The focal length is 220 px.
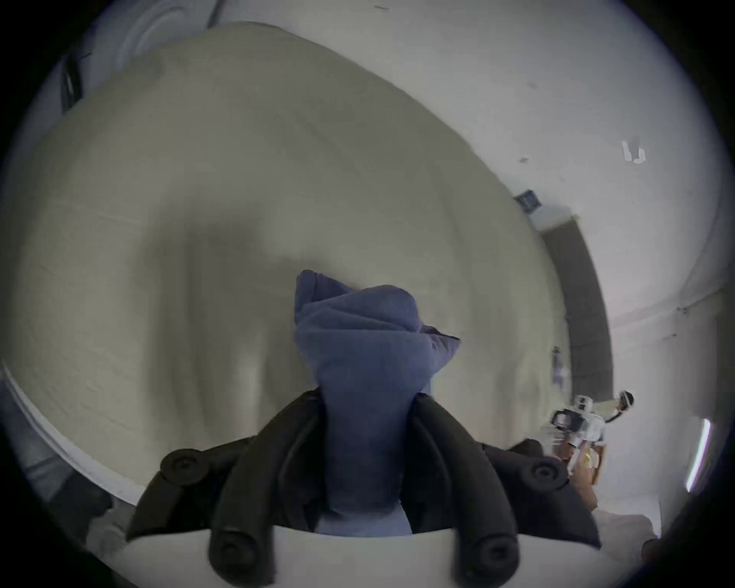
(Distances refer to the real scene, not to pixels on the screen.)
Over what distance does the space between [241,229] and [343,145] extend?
8.24 inches

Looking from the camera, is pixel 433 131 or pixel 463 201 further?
pixel 433 131

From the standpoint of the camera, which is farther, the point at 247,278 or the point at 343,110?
the point at 343,110

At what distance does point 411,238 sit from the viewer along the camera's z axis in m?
0.296

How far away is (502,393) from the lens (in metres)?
0.357

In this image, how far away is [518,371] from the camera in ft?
1.383

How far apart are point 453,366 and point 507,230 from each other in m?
0.599

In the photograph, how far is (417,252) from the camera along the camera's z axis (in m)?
0.296

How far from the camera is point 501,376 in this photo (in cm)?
36.3

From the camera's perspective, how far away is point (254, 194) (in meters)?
0.187

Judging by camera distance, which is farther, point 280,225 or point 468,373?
point 468,373

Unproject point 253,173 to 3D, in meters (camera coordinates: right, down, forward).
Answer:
(-0.124, -0.131, 0.190)

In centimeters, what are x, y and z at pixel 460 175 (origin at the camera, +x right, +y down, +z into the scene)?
(25.8, -33.4, 51.6)

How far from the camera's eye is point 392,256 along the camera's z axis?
266 mm

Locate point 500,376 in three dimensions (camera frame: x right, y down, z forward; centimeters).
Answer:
(26.1, 16.2, 36.0)

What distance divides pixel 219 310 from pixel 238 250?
56 mm

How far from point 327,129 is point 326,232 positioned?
19.5 cm

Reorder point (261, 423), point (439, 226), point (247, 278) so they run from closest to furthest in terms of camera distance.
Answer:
point (261, 423), point (247, 278), point (439, 226)

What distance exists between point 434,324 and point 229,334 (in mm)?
238

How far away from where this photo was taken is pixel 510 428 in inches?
14.47

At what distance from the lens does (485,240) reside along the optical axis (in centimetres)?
46.4

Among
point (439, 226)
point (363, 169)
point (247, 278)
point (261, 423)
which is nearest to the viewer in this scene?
point (261, 423)

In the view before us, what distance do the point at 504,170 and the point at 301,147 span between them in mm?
1167
